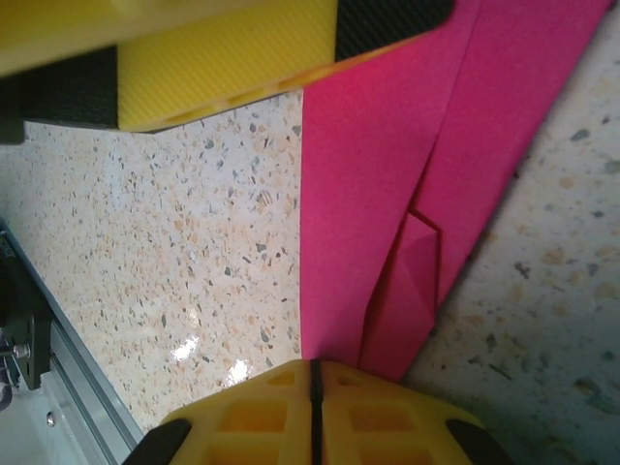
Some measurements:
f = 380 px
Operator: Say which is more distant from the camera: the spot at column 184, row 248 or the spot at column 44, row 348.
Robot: The spot at column 44, row 348 is more distant.
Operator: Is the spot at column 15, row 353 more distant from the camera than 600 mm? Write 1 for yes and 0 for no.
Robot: 0
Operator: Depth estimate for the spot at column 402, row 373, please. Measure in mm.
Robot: The depth is 79 mm.
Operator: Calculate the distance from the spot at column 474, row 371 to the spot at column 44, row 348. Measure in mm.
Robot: approx 284 mm
